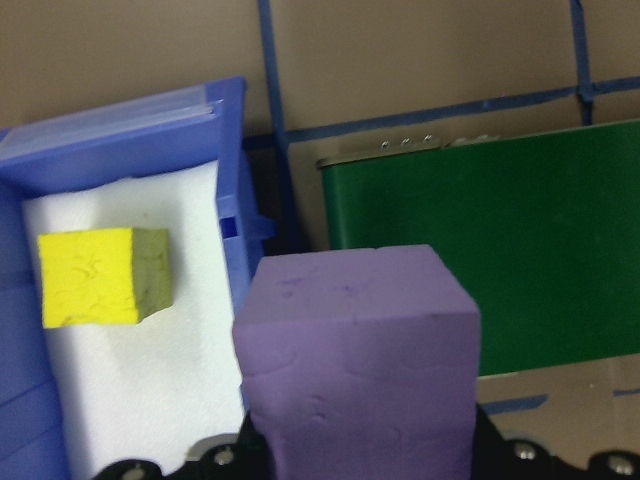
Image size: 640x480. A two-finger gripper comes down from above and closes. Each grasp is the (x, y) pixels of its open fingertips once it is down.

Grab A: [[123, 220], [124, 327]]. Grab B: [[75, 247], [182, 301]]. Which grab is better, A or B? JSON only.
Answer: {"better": "A", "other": "finger_hits_object"}

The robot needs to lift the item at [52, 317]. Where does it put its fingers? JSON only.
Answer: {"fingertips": [[100, 335], [101, 214]]}

